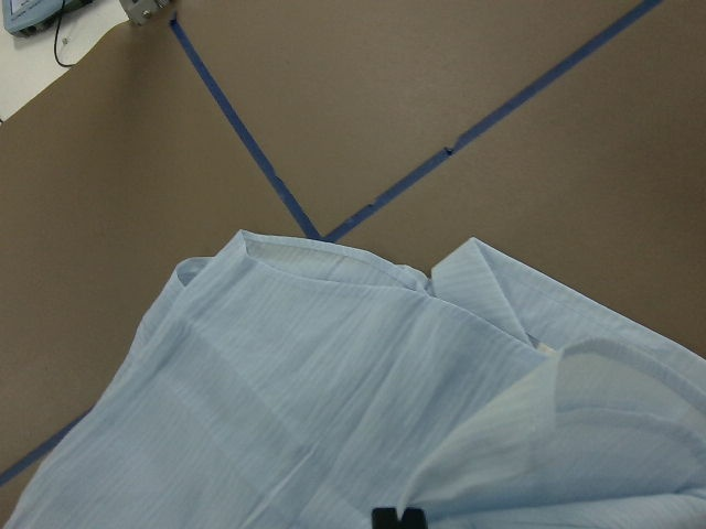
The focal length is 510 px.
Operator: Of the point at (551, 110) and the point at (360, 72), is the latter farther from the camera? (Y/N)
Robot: Y
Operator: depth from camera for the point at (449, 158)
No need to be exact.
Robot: Approx. 395 mm
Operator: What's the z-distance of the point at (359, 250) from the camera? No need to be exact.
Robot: Approx. 385 mm
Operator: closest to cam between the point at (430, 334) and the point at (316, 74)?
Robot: The point at (430, 334)
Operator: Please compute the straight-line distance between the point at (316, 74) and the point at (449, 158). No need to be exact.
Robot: Approx. 164 mm
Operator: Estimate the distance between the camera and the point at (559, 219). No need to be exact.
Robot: Approx. 351 mm
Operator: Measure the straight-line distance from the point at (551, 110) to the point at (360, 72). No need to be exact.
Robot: Approx. 171 mm
